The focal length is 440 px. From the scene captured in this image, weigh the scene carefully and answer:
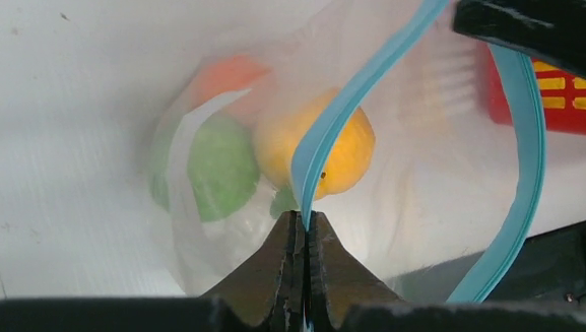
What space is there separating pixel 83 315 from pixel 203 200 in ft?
1.048

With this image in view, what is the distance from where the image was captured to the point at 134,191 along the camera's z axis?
36.4 cm

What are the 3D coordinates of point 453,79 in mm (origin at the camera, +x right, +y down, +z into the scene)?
(158, -85, 428)

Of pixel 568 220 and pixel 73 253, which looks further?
pixel 568 220

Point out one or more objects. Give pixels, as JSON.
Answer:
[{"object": "thin teal-blue zipper strip", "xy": [380, 56]}]

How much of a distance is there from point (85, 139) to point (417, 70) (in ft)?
0.990

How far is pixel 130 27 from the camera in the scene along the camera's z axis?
0.358 m

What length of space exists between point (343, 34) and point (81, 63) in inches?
8.77

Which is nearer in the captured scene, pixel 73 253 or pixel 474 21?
pixel 474 21

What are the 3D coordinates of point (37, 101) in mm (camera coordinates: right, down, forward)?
(-200, -50, 345)

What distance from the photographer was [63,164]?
1.151ft

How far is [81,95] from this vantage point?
0.352 metres

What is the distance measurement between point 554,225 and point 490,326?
52.1 cm

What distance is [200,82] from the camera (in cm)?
36.6

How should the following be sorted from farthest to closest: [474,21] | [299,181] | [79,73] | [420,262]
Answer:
[420,262] → [79,73] → [474,21] → [299,181]

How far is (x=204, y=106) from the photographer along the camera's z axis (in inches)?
13.72

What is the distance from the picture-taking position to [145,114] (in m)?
0.363

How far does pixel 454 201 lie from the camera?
1.429ft
